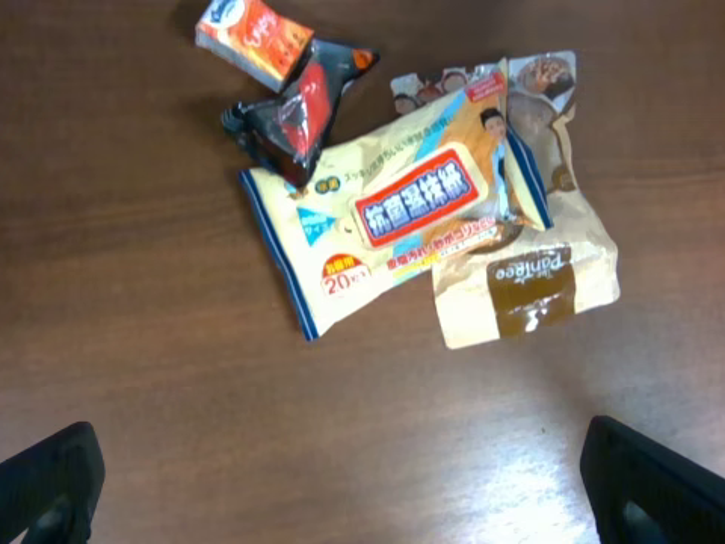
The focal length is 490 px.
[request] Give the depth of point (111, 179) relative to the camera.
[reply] Looks like 0.355m.
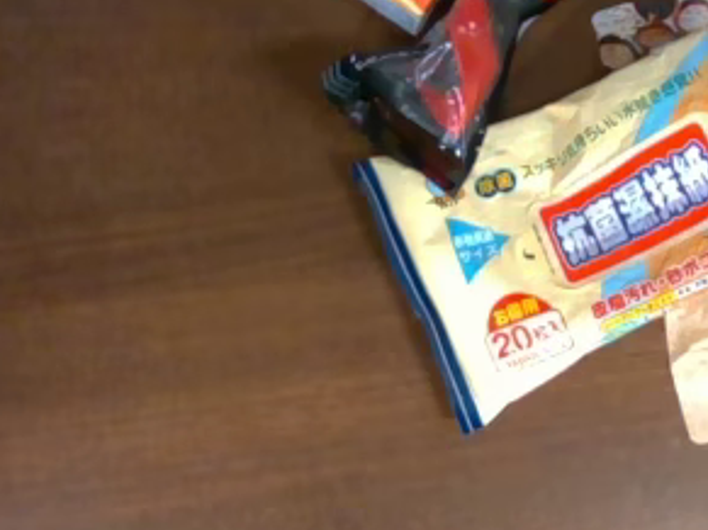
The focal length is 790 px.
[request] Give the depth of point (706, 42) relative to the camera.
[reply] Looks like 0.341m.
